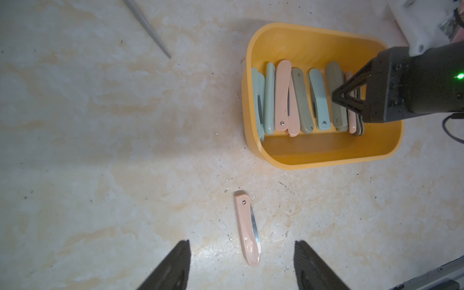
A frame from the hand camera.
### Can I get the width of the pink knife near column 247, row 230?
1.1 in

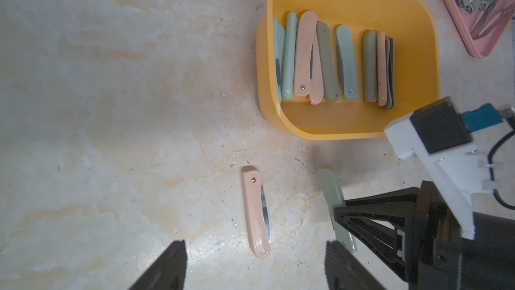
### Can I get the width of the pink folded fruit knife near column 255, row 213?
1.1 in

